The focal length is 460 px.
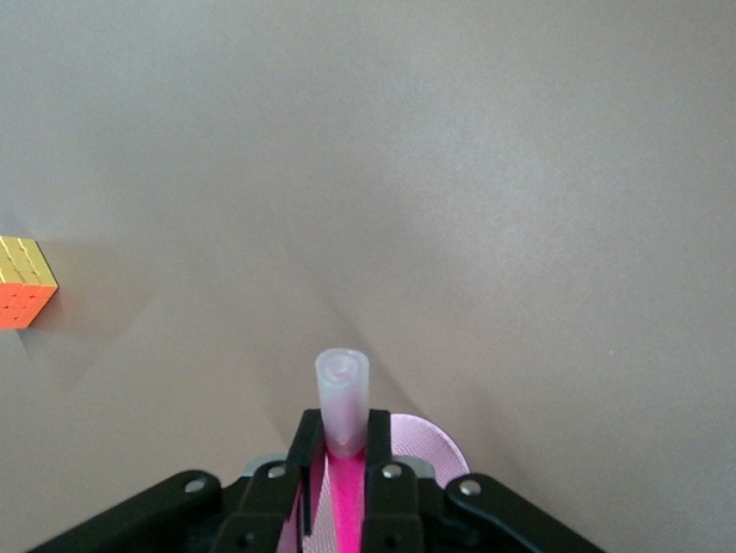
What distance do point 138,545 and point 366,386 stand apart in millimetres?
70

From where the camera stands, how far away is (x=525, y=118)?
25.3 centimetres

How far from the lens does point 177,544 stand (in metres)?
0.10

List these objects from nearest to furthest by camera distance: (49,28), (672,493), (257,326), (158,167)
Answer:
(672,493)
(257,326)
(158,167)
(49,28)

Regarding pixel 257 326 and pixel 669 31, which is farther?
pixel 257 326

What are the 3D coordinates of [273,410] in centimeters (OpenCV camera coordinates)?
(-6.4, 9.0, 31.2)

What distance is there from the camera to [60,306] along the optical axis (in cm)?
41.3

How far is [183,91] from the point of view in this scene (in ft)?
1.19

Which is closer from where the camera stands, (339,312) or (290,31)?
(339,312)

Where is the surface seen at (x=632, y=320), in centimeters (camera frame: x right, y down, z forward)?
(13.1, 2.2, 22.6)

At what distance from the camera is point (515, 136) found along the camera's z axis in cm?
25.5

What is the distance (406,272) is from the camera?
0.28m

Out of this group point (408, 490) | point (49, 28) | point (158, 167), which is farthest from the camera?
point (49, 28)

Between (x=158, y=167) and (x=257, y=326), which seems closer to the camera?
(x=257, y=326)

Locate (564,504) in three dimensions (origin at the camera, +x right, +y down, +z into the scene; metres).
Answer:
(0.101, 0.117, 0.233)

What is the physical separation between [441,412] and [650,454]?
0.10 meters

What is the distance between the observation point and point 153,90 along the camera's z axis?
1.240 ft

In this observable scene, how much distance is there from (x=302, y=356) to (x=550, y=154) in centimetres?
19.3

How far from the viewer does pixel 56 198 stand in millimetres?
422

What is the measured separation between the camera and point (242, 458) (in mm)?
320

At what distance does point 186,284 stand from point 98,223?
0.12 meters

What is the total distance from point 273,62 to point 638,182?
24.9cm

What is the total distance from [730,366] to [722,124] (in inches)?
4.45
